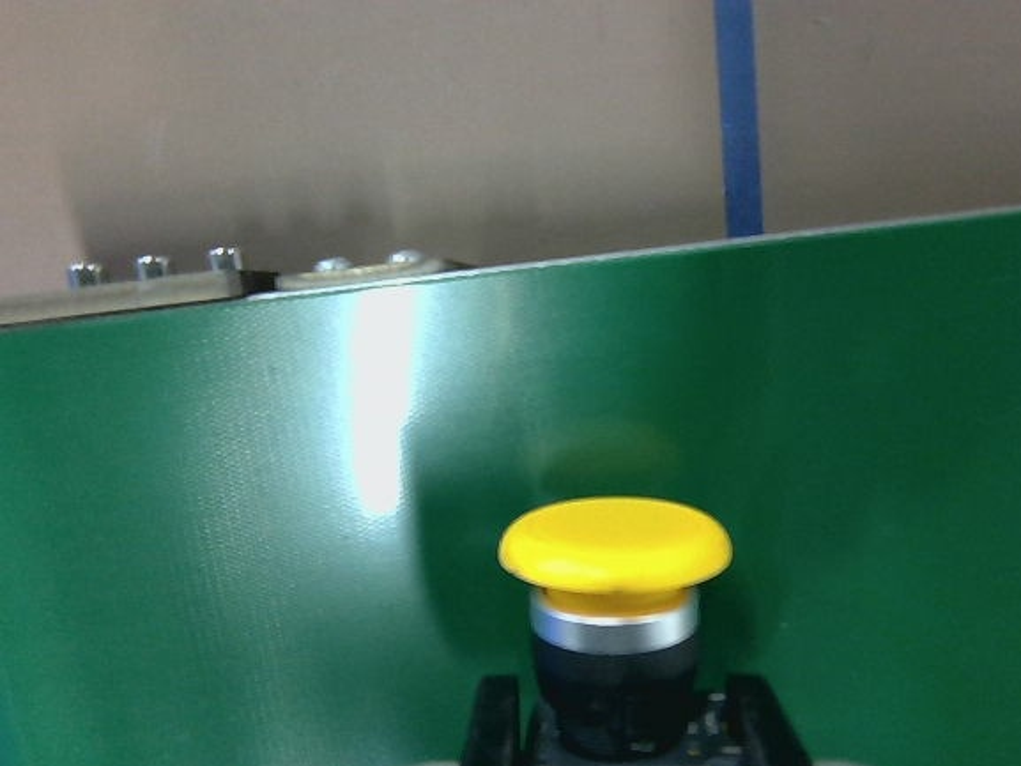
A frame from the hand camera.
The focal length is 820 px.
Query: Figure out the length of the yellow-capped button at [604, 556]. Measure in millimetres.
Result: About 42 millimetres.
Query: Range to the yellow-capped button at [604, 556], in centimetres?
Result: About 14.2 centimetres.
